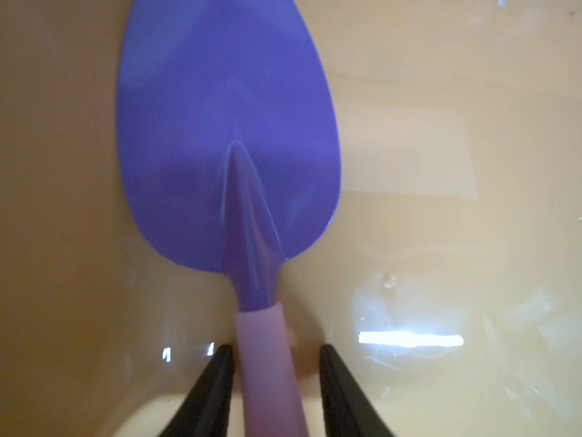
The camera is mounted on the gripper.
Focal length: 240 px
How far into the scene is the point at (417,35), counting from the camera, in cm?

8.6 cm.

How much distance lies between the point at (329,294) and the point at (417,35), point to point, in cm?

9.1 cm.

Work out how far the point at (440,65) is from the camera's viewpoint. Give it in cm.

8.8 cm.

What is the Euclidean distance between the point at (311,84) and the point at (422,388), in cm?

11.9 cm.

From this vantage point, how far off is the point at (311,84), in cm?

8.4 cm.

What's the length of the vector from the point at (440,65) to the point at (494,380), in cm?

11.6 cm.

